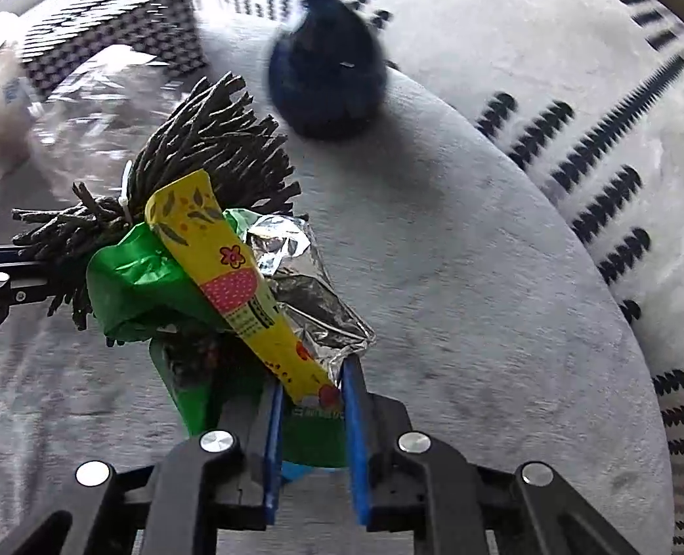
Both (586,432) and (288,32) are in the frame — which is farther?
(288,32)

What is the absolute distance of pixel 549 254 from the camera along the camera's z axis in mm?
284

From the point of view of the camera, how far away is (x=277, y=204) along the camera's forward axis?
177 millimetres

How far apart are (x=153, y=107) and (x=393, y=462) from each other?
271 millimetres

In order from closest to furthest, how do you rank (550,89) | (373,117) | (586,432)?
(586,432)
(373,117)
(550,89)

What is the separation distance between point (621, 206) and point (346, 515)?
34.7 cm

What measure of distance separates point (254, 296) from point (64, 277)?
122mm

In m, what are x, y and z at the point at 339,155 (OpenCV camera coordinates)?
(-0.002, -0.100, 0.319)

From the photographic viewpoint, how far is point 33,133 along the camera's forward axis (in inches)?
8.94

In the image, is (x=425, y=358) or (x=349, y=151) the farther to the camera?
(x=349, y=151)

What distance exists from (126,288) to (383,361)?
179 mm

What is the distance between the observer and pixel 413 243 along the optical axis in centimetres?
28.6

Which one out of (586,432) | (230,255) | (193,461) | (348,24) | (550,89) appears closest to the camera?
(193,461)

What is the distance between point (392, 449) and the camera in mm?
79

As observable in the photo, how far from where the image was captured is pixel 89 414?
22.7 centimetres

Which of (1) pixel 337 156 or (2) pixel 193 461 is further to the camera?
(1) pixel 337 156

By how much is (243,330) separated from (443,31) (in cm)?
43.7

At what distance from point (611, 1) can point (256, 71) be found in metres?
0.60

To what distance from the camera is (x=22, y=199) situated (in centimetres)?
30.5

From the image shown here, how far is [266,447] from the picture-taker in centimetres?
7.9

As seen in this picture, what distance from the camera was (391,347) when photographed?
25.6 centimetres

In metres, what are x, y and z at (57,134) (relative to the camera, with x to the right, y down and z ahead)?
(-0.211, -0.106, 0.233)

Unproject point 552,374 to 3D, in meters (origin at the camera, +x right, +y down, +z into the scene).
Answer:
(0.146, 0.067, 0.247)
